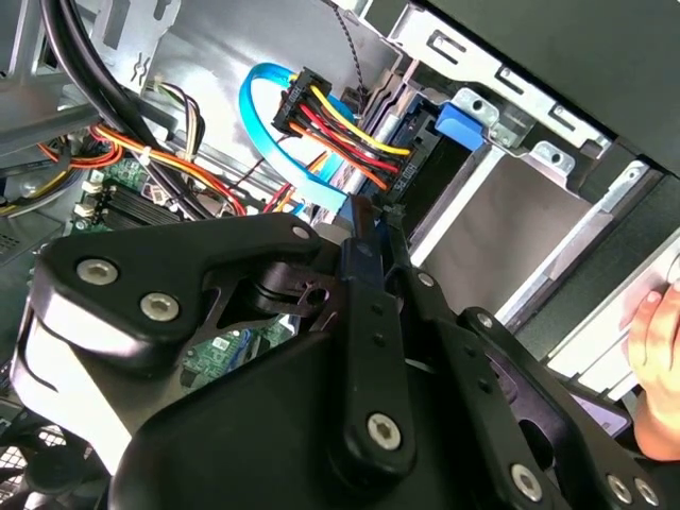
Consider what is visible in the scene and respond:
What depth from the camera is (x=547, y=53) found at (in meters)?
0.124

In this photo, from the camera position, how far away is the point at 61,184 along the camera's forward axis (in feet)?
0.990

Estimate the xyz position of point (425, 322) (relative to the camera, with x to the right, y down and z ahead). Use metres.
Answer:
(0.022, 0.017, 0.105)

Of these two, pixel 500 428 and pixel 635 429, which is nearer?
pixel 500 428

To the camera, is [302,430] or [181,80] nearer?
[302,430]

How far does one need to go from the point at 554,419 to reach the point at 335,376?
0.180 ft

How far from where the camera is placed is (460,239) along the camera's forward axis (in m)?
0.290

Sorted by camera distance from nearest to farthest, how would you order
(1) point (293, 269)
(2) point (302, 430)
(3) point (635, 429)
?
(2) point (302, 430), (1) point (293, 269), (3) point (635, 429)

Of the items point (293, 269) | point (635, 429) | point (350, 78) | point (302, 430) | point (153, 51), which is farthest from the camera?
point (635, 429)

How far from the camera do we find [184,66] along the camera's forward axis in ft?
0.948

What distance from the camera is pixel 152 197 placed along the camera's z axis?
29.0 centimetres

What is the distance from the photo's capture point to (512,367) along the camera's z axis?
105mm

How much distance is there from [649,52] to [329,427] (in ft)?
0.458

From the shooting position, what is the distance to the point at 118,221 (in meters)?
0.317

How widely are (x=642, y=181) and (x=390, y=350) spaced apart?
0.123 metres

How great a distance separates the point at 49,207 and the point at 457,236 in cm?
31.6

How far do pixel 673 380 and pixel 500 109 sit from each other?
1.097 ft

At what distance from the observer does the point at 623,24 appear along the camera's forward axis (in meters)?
0.120

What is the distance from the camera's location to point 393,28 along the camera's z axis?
0.414 feet

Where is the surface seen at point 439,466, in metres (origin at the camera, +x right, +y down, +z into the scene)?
(0.017, 0.036, 0.071)

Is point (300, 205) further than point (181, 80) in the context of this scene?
No

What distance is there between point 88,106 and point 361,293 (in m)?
0.248

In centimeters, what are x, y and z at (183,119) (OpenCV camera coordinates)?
(-11.4, -9.7, 30.6)
